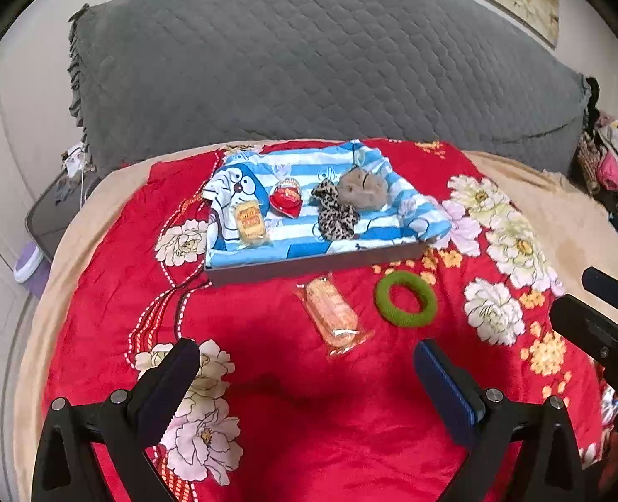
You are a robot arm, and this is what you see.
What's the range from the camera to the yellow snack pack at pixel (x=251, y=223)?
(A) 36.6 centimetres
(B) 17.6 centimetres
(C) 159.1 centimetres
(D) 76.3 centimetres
(A)
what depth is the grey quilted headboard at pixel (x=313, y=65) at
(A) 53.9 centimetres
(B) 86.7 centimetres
(A)
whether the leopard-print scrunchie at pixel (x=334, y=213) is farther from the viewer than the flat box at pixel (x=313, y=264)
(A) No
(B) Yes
(B)
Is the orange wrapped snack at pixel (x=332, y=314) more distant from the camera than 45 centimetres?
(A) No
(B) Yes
(A)
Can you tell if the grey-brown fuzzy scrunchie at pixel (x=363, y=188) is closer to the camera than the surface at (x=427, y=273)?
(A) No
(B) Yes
(A)
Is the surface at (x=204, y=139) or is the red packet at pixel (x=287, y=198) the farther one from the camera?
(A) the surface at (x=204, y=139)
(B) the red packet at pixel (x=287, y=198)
(A)
